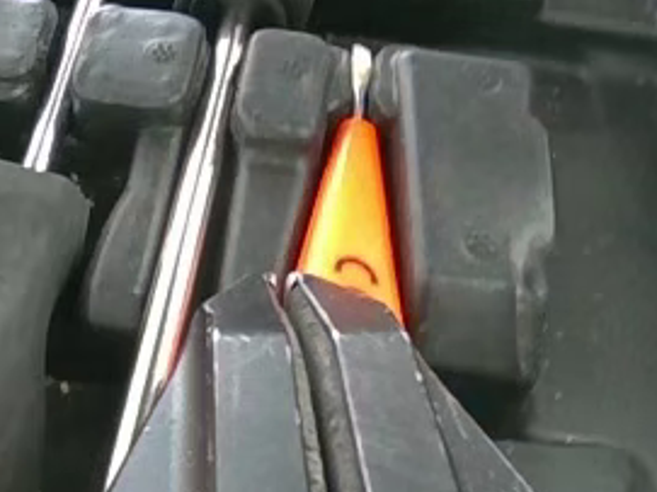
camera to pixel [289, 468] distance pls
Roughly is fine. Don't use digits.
Seventy-nine millimetres.
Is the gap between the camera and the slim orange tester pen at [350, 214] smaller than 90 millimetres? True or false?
False.
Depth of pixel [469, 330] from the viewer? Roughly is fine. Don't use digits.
One hundred twelve millimetres.
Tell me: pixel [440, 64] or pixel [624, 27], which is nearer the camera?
Pixel [440, 64].
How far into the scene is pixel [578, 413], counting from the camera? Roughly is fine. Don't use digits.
One hundred twenty-six millimetres.
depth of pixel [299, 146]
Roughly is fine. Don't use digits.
One hundred twenty-six millimetres.
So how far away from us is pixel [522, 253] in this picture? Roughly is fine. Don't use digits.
One hundred eighteen millimetres.
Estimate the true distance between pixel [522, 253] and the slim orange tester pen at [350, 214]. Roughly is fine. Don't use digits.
Twenty-one millimetres.
